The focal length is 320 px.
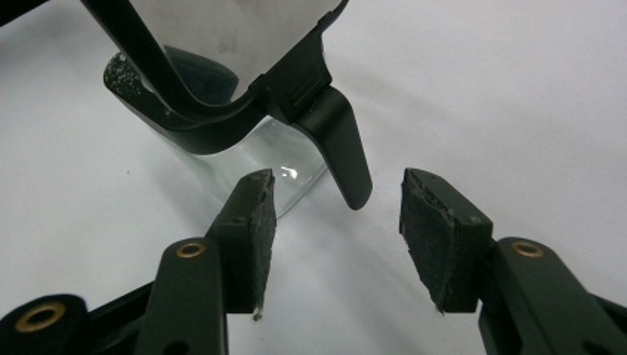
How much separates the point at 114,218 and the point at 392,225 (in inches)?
6.40

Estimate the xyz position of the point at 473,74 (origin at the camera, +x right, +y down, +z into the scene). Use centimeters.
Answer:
(9.7, -6.2, 19.3)

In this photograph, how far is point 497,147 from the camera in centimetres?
16.4

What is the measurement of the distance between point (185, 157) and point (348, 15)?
16.5 cm

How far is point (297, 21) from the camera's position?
0.084 meters

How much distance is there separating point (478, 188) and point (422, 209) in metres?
0.089

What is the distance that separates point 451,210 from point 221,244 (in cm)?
5.1

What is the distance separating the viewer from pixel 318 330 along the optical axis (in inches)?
5.38

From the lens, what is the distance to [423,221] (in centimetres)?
8.2

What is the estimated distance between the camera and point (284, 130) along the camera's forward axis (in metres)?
0.201

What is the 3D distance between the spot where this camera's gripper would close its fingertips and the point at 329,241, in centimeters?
5.1

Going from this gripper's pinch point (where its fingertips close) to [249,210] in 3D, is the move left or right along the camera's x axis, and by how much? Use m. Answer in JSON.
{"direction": "left", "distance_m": 0.023}

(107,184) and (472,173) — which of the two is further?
(107,184)

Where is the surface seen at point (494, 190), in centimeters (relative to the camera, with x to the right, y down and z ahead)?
(8.7, 0.6, 15.3)

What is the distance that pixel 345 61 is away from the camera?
0.224m

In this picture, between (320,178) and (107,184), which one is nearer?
(320,178)

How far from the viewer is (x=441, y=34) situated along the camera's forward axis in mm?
218

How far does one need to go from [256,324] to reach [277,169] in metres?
0.083

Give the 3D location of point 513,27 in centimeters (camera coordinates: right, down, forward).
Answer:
(13.1, -9.7, 20.7)

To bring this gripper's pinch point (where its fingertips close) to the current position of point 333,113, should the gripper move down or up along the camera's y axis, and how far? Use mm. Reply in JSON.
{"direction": "up", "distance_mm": 27}

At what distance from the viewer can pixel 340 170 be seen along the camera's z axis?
116 millimetres

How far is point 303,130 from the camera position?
102 mm

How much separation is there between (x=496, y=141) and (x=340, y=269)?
0.104 meters

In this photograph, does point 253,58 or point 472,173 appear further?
point 472,173

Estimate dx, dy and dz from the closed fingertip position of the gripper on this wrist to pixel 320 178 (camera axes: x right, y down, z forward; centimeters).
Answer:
(-0.5, -0.6, 6.5)

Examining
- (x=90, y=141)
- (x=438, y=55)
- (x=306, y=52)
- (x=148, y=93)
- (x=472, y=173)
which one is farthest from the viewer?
(x=90, y=141)

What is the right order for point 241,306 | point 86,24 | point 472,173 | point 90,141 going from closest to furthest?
point 241,306, point 472,173, point 90,141, point 86,24
